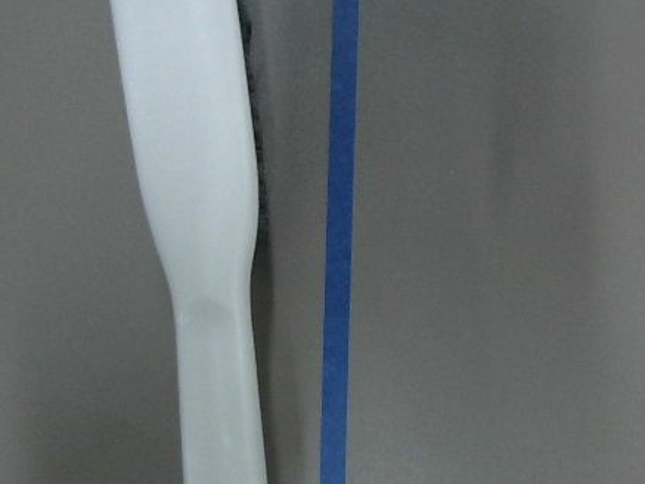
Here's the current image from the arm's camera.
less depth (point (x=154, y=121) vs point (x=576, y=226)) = Point (x=154, y=121).
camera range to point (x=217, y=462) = 24 cm.
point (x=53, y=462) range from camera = 27 cm.
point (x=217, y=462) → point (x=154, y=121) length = 12 cm.
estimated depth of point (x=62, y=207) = 27 cm.
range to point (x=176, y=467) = 27 cm.
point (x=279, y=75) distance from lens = 26 cm.
